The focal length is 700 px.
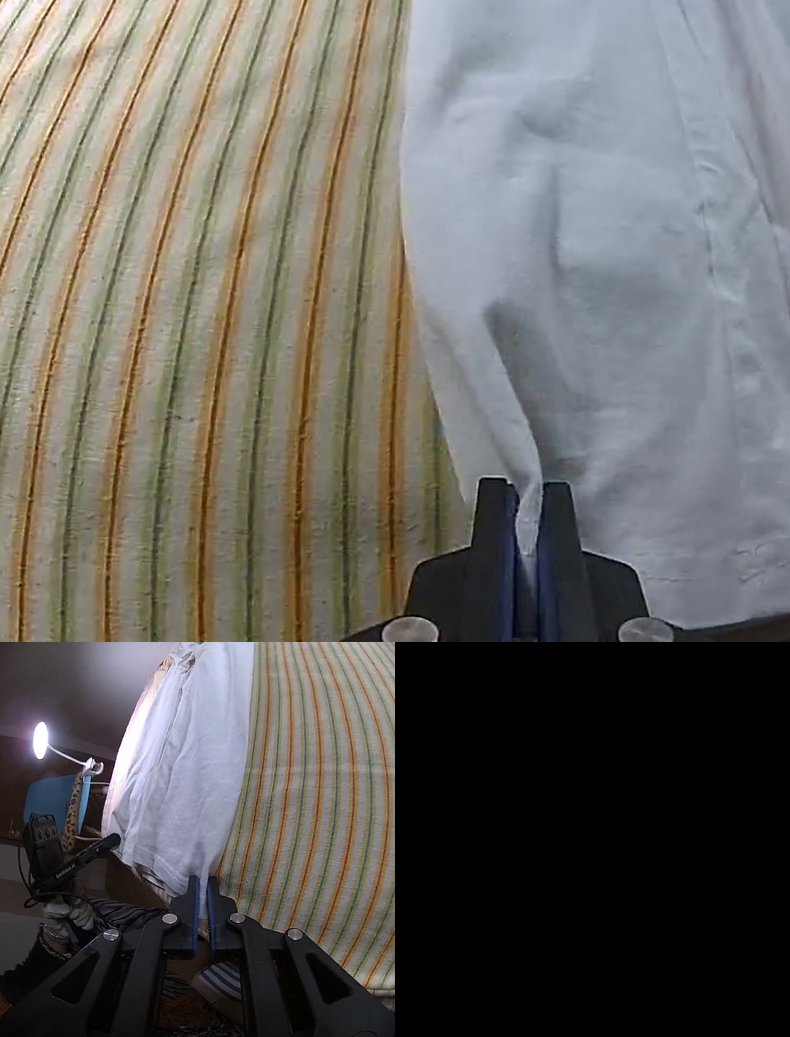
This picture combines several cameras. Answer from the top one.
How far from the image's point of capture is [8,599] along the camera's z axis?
11.3cm

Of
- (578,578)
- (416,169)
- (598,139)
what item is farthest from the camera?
(598,139)

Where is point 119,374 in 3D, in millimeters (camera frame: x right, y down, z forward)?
(-57, 11, 134)

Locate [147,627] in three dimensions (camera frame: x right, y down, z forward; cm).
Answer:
(-4.9, 5.7, 11.7)

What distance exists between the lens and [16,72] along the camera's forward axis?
0.156 m

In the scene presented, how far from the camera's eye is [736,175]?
0.189 m

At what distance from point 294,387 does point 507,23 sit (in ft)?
0.417

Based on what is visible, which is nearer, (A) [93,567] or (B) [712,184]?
(A) [93,567]

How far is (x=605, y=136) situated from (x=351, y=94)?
2.81 inches

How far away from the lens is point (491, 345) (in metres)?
0.141

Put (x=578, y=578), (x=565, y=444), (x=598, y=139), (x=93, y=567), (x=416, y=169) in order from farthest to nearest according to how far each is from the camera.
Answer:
(x=598, y=139) > (x=416, y=169) > (x=565, y=444) > (x=93, y=567) > (x=578, y=578)

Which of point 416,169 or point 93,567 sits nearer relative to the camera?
point 93,567

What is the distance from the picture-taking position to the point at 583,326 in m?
0.152

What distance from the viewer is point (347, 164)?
167 millimetres

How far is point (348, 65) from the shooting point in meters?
0.180

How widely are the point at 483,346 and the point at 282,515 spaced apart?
0.053 m

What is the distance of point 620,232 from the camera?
6.63 inches

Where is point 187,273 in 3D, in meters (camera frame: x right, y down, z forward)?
(-0.045, -0.010, 0.146)

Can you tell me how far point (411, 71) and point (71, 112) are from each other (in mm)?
89

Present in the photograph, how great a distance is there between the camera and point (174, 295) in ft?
0.471
